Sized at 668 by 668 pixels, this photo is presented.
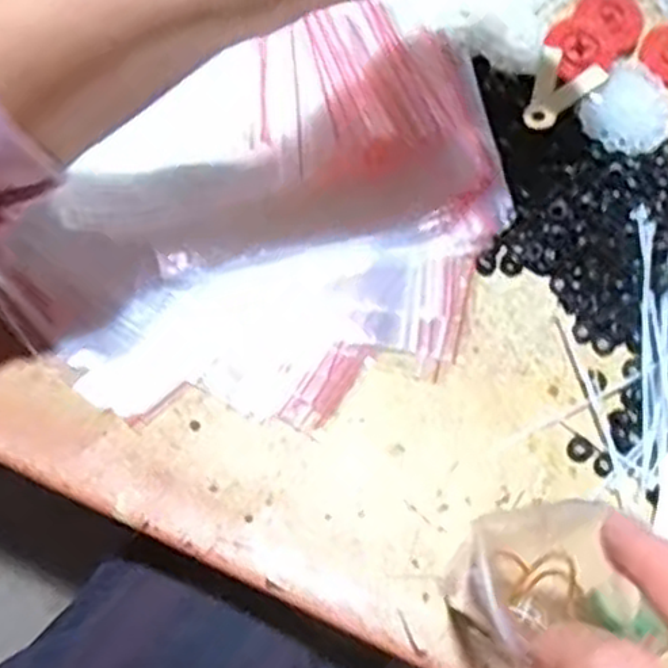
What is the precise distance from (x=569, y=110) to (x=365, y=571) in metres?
0.221

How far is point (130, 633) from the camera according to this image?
0.425 m

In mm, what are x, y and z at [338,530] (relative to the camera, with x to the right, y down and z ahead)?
(2, 78, 348)

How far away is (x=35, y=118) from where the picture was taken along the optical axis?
0.285m

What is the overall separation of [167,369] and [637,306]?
19.5 cm

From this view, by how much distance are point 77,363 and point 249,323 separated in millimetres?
71

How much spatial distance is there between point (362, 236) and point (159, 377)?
0.338 ft

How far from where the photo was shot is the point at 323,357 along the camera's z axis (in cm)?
37.1

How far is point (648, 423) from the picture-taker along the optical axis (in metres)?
0.359

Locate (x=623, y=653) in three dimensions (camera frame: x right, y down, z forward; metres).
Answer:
(0.067, 0.074, 0.199)

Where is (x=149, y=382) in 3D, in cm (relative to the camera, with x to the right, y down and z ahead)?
(-7.3, 2.1, 36.9)

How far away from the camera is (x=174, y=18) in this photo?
0.265 meters

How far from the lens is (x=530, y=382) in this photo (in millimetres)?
373

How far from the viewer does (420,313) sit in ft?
1.252

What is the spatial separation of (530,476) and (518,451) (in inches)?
0.44

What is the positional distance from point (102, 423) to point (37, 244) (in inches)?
3.19

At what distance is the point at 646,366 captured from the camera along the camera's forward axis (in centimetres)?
36.6

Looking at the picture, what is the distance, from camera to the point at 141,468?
0.359 meters
